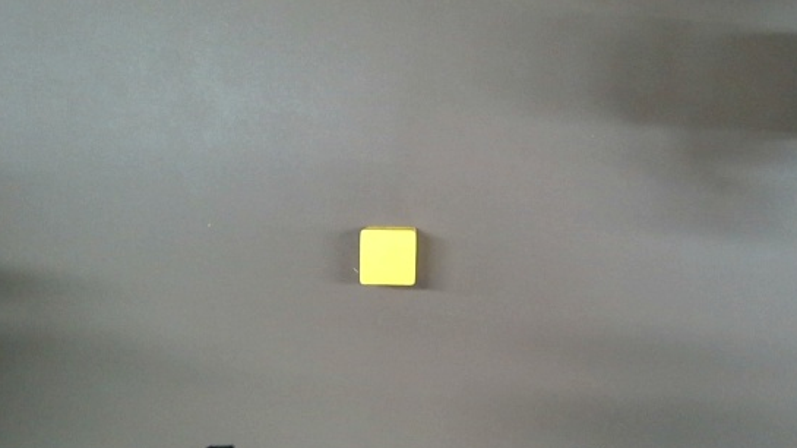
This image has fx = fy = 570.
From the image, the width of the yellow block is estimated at 4.9cm.
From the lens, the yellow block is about 49.9cm away.
